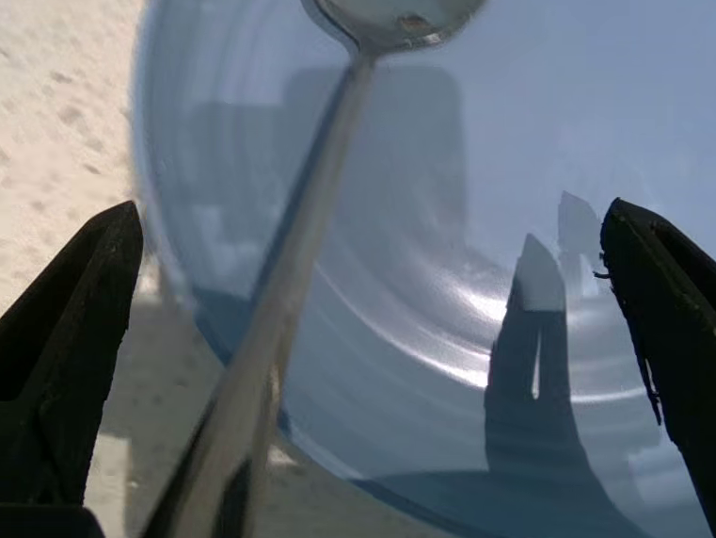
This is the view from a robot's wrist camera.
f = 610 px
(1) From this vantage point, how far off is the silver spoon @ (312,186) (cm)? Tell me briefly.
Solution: 14.5 centimeters from the camera.
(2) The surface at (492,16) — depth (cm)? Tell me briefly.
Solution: Depth: 15.9 centimeters.
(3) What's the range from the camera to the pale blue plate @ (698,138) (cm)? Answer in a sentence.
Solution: I'd estimate 15.8 centimeters.
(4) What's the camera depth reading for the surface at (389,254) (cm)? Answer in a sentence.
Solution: The surface at (389,254) sits about 14.5 centimeters away.
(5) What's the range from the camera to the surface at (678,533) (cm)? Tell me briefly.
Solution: 13.3 centimeters or so.
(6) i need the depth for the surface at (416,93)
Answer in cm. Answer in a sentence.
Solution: I'd say 15.4 centimeters.
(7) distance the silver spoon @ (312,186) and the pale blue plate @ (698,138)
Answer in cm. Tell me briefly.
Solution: 9.8 centimeters
